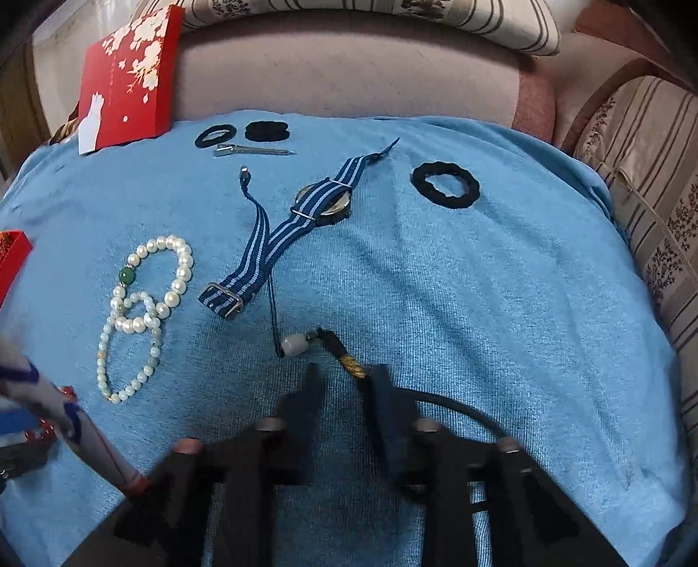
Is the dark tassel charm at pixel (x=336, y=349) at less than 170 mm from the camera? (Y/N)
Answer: Y
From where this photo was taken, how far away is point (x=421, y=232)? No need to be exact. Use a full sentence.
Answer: The estimated depth of point (x=421, y=232) from the camera is 173 mm.
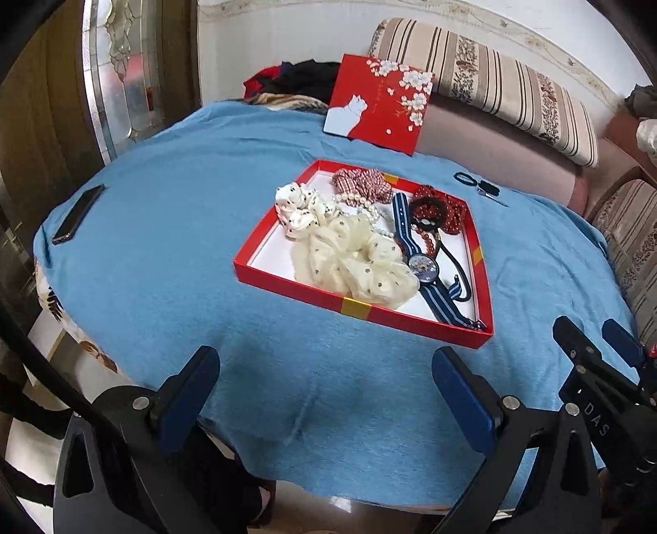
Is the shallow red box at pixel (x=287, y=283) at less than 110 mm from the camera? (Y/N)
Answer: N
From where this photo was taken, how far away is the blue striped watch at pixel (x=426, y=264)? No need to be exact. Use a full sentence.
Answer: The estimated depth of the blue striped watch at pixel (x=426, y=264) from the camera is 269 mm.
